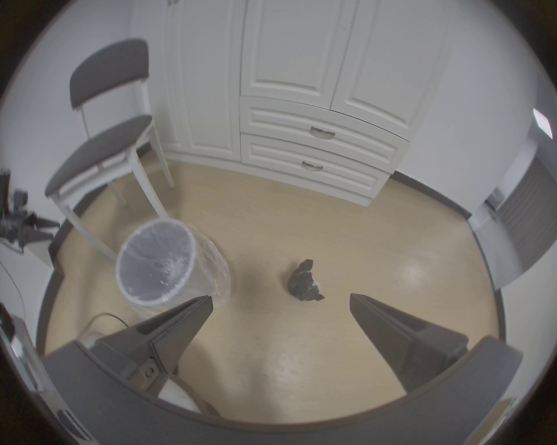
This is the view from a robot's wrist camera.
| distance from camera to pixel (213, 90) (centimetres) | 53 |
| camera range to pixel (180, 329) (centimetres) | 5 |
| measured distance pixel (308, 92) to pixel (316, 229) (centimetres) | 60 |
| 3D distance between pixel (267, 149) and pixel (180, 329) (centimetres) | 80 |
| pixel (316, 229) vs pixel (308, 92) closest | pixel (308, 92) |
